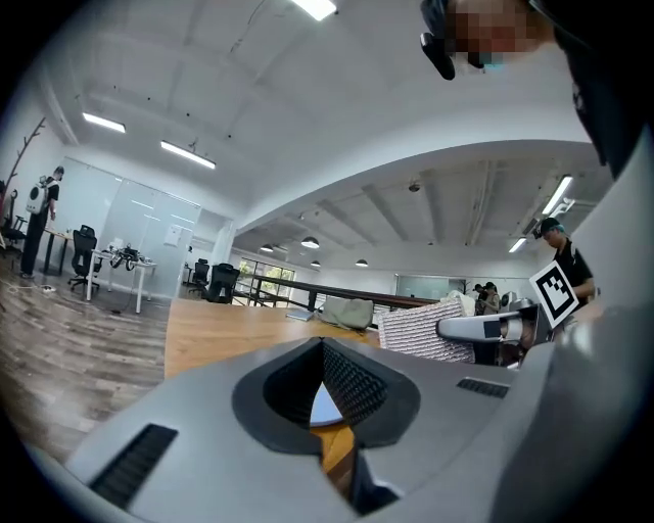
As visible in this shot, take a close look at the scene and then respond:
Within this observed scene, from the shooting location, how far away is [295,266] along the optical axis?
6098mm

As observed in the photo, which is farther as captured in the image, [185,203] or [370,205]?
[370,205]

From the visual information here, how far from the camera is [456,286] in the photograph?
444.2 cm

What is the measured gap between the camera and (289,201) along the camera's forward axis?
7.184 ft

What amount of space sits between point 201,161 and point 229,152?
0.98m

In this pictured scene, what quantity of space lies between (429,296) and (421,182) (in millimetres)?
4127

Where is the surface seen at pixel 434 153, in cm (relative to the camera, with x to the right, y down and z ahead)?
(91.5, -89.5, 94.5)

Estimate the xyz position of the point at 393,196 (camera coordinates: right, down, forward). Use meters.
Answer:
(1.750, -1.636, 3.472)

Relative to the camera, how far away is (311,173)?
2.02 meters

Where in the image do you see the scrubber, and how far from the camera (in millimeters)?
[421, 330], 179 millimeters

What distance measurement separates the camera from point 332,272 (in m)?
6.45

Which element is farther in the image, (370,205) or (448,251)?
(448,251)

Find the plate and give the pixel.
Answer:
(325, 406)

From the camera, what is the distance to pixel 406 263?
17.435 ft

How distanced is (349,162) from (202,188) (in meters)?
3.52

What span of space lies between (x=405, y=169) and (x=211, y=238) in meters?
5.67

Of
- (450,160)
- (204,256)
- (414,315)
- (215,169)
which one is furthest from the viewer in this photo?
(204,256)

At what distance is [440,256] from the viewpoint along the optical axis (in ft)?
15.53

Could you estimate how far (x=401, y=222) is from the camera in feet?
14.54
